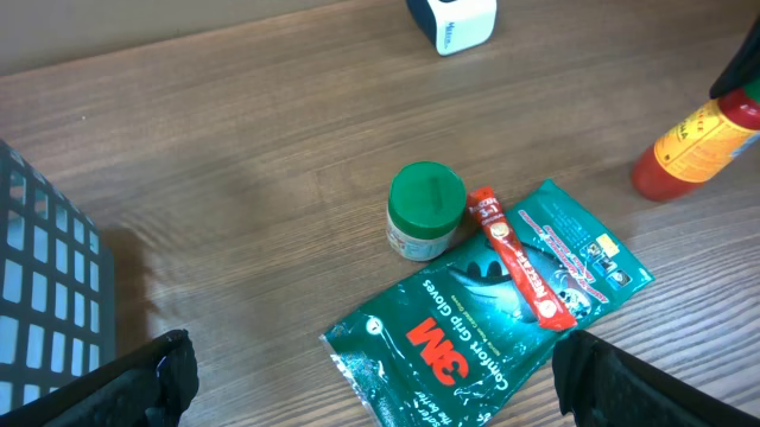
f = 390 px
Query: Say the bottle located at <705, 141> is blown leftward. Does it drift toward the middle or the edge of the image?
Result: The middle
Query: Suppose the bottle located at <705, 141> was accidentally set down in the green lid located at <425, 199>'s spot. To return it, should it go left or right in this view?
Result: Right
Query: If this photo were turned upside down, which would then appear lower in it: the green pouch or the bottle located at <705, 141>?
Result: The bottle
